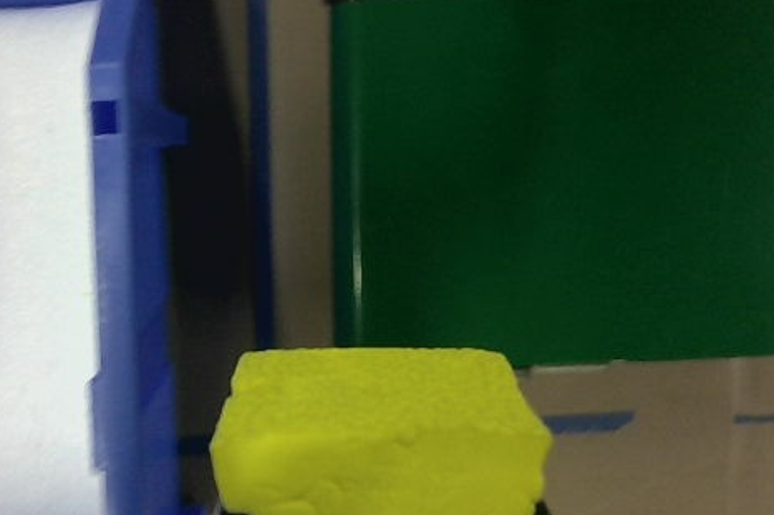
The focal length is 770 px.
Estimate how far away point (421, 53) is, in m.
0.301
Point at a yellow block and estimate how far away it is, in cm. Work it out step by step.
Position in the image: (387, 467)
Edges: (219, 486), (542, 486)
Apparent span = 542 - 219 = 323 px
Actual span ≈ 5.6 cm
Distance = focal length * actual span / apparent span = 770 * 5.6 / 323 = 13.3 cm
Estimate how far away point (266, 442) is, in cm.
13.2
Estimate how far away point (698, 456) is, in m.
0.390
